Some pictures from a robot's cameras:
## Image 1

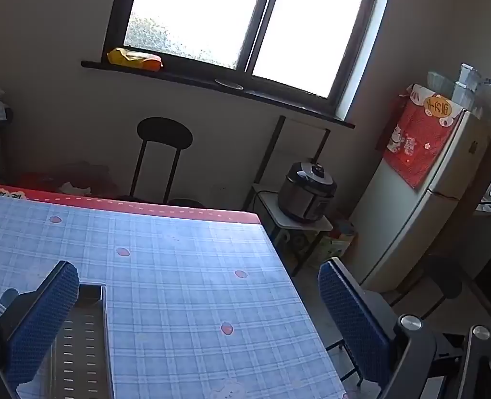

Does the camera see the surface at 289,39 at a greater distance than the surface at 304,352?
yes

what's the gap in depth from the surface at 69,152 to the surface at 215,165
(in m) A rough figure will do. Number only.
0.4

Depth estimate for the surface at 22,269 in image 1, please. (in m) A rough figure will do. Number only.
0.4

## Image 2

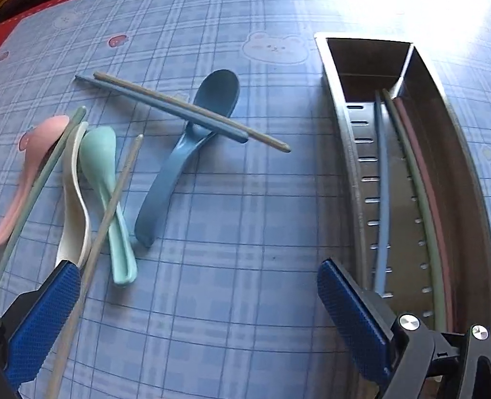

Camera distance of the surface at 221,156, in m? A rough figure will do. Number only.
0.2

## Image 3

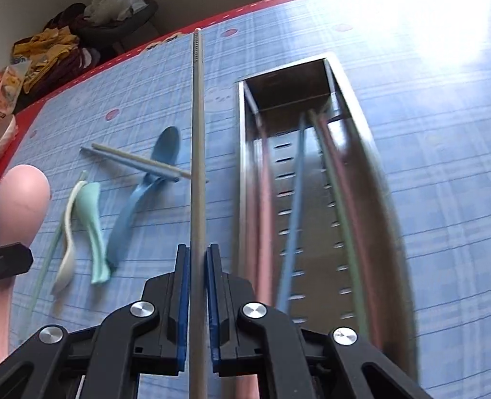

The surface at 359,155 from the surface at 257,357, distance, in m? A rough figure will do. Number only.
0.2

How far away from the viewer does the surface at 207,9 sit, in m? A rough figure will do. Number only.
1.1

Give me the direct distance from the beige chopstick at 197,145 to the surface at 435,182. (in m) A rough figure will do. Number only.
0.2

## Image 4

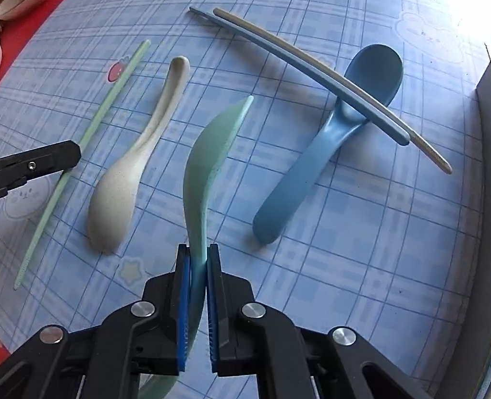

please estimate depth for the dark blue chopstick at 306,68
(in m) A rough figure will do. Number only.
0.2

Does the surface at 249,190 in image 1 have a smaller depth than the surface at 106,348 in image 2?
no

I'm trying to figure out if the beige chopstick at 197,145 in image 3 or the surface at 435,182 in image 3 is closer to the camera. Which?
beige chopstick at 197,145 in image 3

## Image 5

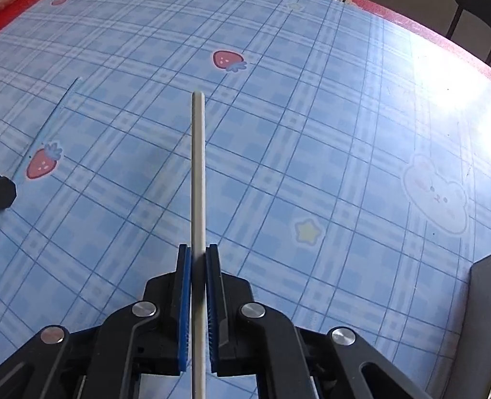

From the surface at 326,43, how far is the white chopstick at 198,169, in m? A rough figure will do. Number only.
0.2

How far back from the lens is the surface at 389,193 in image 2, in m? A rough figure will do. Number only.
0.2

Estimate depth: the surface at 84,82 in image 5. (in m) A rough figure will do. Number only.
0.2

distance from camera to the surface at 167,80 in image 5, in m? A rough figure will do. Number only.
0.2

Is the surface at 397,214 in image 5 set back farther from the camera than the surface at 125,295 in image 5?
yes

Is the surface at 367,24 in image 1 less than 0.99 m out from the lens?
no

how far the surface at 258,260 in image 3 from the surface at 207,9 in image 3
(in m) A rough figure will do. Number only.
1.2

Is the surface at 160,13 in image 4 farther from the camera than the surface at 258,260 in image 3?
yes

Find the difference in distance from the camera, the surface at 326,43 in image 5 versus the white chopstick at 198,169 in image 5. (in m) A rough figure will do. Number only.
0.1

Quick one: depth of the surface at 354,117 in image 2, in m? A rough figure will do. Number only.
0.2

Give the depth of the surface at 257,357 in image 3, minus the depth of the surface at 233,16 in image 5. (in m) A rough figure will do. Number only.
-0.2

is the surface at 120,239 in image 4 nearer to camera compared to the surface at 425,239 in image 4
no

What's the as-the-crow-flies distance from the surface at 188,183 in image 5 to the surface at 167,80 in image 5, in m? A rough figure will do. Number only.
0.1

